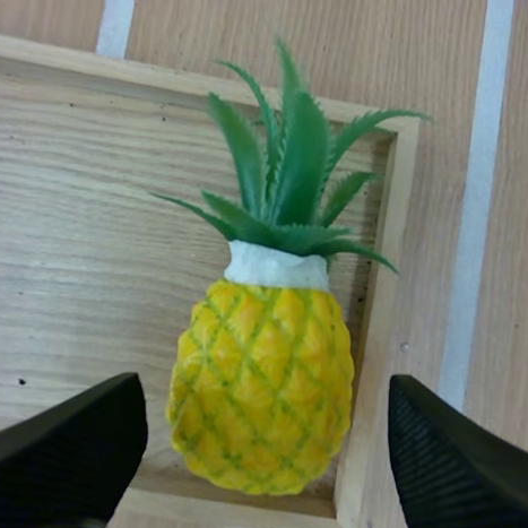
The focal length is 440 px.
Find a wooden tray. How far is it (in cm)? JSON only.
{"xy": [53, 226], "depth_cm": 17.0}
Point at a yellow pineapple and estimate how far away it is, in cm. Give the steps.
Location: (262, 383)
Edges: (203, 477), (315, 101)
Size in pixels = √((315 − 203)² + (477 − 101)²) = 392 px
True size ≈ 10.6 cm
Depth = focal length × true size ÷ size in pixels = 440 × 10.6 ÷ 392 = 11.9 cm
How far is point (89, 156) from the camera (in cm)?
17.2
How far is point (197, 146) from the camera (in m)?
0.174
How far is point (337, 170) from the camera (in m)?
0.177
